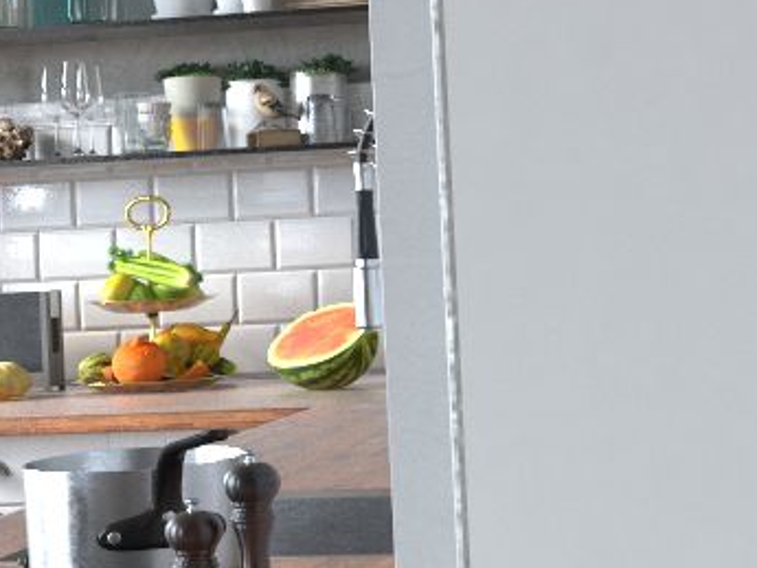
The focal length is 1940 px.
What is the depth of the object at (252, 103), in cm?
444.0
